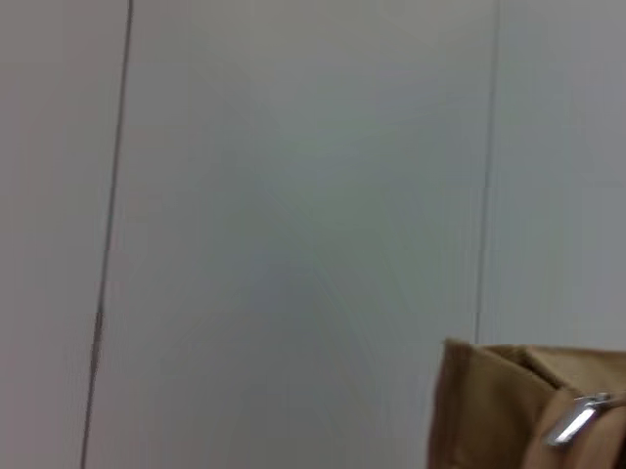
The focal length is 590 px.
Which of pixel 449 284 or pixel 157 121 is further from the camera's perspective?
pixel 449 284

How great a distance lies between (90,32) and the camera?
40.4cm

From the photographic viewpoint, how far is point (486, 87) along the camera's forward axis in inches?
23.27

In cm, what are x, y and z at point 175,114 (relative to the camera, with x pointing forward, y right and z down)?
(43.6, -9.5, -8.9)

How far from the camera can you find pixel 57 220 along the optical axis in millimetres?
398

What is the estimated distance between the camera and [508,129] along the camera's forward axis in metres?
0.614

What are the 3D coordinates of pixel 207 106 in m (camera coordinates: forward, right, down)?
(0.453, -0.075, -0.100)

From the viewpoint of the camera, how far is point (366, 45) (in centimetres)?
52.7

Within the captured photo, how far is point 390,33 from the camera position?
53.7 centimetres

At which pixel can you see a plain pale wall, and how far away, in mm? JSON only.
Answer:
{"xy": [292, 196], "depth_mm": 501}

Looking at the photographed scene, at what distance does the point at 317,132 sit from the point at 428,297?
0.195 metres

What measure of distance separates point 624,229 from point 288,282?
43.6 centimetres

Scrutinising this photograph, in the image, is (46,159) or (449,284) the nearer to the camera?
(46,159)

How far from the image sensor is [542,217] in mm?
642

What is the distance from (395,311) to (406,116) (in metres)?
0.182

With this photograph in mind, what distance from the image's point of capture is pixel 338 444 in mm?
528

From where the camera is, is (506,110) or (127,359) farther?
(506,110)

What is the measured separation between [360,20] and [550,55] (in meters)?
0.238
